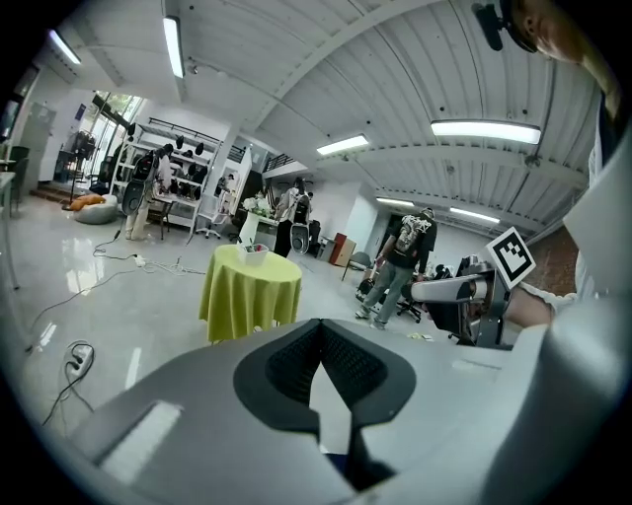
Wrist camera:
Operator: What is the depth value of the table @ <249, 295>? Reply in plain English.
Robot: The z-distance from the camera to the table @ <249, 295> is 2 feet.
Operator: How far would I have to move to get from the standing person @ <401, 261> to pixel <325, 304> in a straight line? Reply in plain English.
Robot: In the real scene, the standing person @ <401, 261> and pixel <325, 304> are separated by 4 feet, point to point.
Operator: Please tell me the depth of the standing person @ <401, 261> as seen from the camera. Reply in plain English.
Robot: The standing person @ <401, 261> lies at roughly 5 feet from the camera.
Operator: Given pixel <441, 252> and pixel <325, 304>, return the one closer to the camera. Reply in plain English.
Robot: Looking at pixel <441, 252> and pixel <325, 304>, the camera sits closer to pixel <325, 304>.
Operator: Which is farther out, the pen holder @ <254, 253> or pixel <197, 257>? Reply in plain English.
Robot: Of the pen holder @ <254, 253> and pixel <197, 257>, the one with the larger depth is pixel <197, 257>.
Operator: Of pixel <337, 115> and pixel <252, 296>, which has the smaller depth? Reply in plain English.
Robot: In the comparison between pixel <337, 115> and pixel <252, 296>, the closer to the camera is pixel <252, 296>.
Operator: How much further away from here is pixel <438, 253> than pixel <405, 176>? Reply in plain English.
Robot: Along the depth axis, pixel <438, 253> lies beyond pixel <405, 176> by 4 feet.
